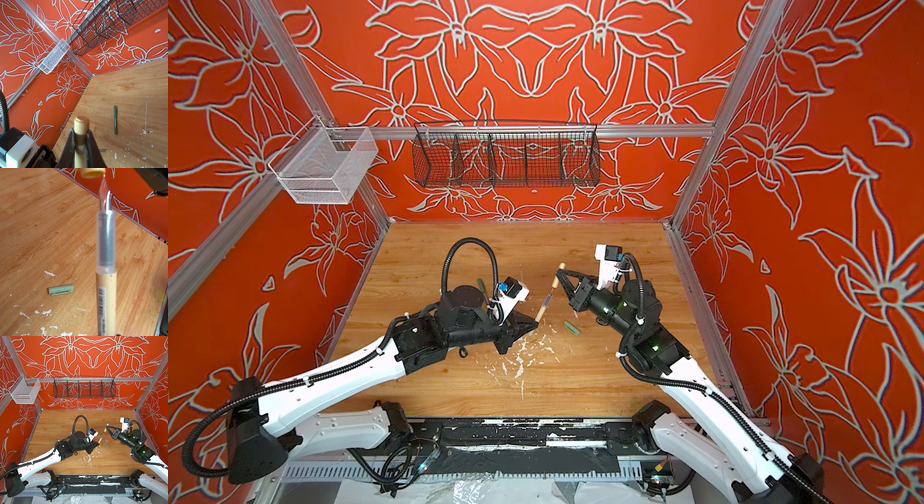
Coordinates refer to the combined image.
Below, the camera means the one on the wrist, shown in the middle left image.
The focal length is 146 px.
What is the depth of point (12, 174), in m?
0.54
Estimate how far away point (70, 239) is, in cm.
45.0
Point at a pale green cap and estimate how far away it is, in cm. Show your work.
Position in the image: (61, 289)
Endpoints: (48, 292), (73, 288)
Size in pixels = √((73 - 48)² + (292 - 288)²) = 25 px
True size ≈ 5.8 cm
Distance = focal length × true size / size in pixels = 146 × 5.8 / 25 = 33.9 cm
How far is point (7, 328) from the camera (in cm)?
28.1
